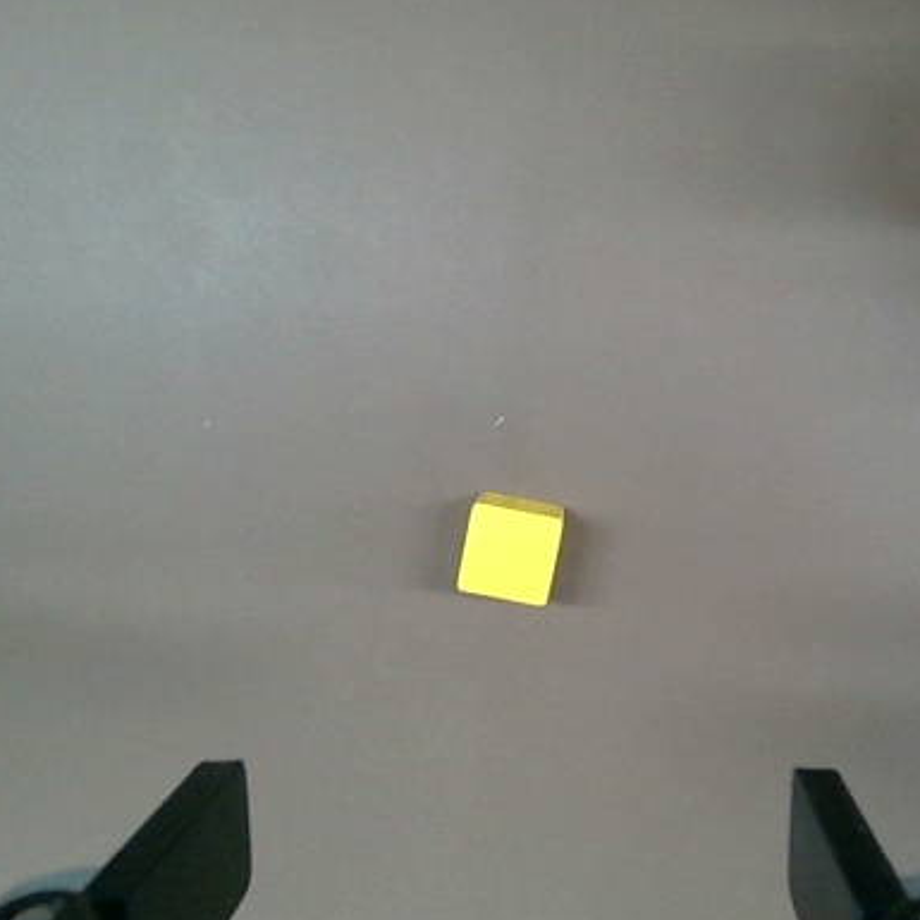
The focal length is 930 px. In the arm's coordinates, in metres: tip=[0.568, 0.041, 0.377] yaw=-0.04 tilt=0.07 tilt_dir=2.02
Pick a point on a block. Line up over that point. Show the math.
Block: pixel (512, 548)
Going straight down, the gripper lands at: (585, 519)
Error right in the image ≈ -0.038 m
Error up in the image ≈ -0.009 m
Image right, in the arm's axes = (cos(yaw), sin(yaw)) = (cos(-0.04), sin(-0.04)) = (0.999, -0.040)
Image up, in the arm's axes = (-sin(yaw), cos(yaw)) = (0.040, 0.999)
Move = error right × image right + error up × image up = -0.038 × (0.999, -0.040) + (-0.009) × (0.040, 0.999) = (-0.038, -0.007) m
Goal = tip + move = (0.568, 0.041) + (-0.038, -0.007) = (0.530, 0.034) m
Distance to move = √((-0.038)² + (-0.007)²) = 0.039 m
Lined up to begin with (within 0.02 m)? 0.039 ≥ 0.02, so no
